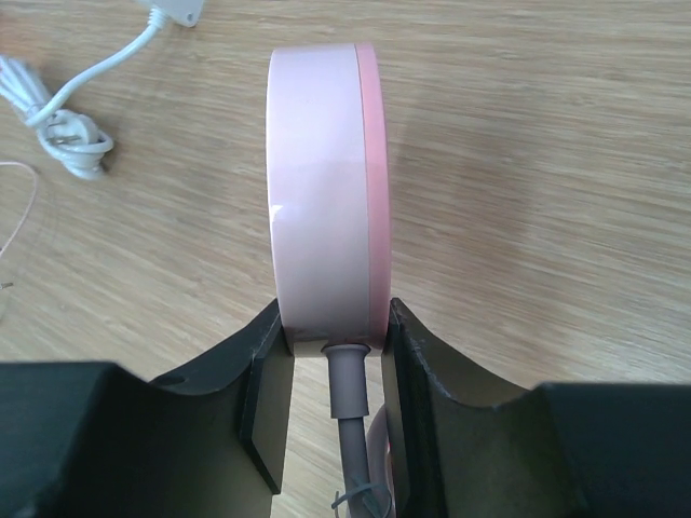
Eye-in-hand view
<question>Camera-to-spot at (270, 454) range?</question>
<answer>Depth: 3.5 inches.</answer>
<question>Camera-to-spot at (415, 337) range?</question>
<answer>Depth: 3.8 inches.</answer>
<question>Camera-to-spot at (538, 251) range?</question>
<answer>Depth: 8.8 inches.</answer>
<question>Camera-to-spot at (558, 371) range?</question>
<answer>Depth: 8.5 inches.</answer>
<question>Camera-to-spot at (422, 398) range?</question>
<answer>Depth: 3.0 inches.</answer>
